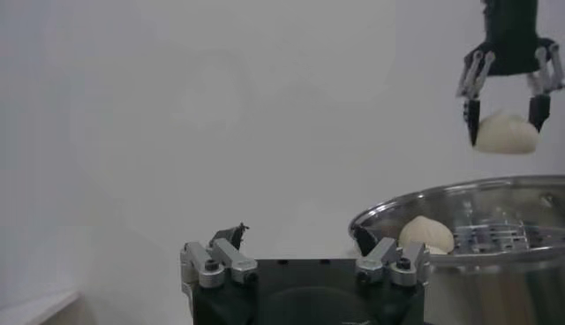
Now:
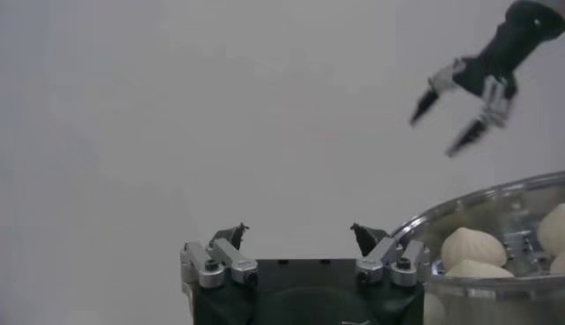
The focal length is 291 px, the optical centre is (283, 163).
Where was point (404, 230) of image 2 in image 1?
[370, 213]
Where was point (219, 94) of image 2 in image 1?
[210, 67]
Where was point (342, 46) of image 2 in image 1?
[336, 35]
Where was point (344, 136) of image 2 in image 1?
[327, 123]
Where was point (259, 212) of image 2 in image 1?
[238, 186]
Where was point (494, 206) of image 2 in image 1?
[450, 201]
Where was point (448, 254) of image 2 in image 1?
[404, 239]
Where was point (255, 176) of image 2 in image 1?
[238, 151]
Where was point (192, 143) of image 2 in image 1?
[178, 112]
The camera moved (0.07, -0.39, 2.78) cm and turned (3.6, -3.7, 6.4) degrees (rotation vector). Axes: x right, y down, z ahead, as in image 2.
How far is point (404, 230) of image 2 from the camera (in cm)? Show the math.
Same point in image 1: (370, 213)
Lens distortion: small
Without the rotation = (370, 213) rotated by (-3.6, 3.7, -6.4) degrees = (398, 222)
Disparity in y = 222 - 230 = -8 px, too small to triangulate
Estimated depth ~ 40.5 cm
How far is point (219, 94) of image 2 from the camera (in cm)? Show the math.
Same point in image 1: (210, 67)
Lens distortion: small
Without the rotation = (210, 67) rotated by (-3.6, 3.7, -6.4) degrees = (222, 95)
Disparity in x = 222 - 219 = 3 px, too small to triangulate
Estimated depth ~ 65.2 cm
